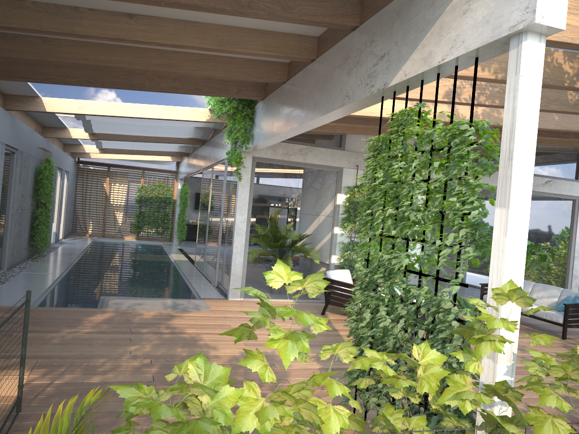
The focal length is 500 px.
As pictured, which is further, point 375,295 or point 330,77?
point 330,77

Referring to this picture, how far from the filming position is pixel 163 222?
21.7 meters

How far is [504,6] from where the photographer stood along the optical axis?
270 cm

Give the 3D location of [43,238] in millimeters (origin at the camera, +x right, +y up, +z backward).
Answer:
(-5908, -510, -12059)

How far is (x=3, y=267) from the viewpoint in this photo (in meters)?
10.1

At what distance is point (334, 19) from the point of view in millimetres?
4495

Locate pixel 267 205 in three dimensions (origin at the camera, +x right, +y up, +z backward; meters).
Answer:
(-0.42, 0.22, -9.35)

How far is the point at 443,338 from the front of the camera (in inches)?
124

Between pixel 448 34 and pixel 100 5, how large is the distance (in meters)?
3.42

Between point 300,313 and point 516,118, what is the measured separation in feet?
5.73

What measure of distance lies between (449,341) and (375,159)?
5.27 ft

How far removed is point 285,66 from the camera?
6704 mm

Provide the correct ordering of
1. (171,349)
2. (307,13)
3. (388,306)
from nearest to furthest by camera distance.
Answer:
(388,306), (307,13), (171,349)

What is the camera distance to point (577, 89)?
18.1 feet

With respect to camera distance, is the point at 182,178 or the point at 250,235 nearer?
the point at 250,235

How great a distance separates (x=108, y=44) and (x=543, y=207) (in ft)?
31.7

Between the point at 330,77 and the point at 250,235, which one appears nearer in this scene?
the point at 330,77

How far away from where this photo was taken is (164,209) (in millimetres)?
21721

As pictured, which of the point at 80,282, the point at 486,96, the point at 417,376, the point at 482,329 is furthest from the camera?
the point at 80,282

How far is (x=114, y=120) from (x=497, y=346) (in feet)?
33.7

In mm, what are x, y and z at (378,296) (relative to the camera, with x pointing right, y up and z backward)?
(700, -629, -3944)

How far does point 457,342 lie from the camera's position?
9.65 ft

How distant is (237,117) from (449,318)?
6.20 metres
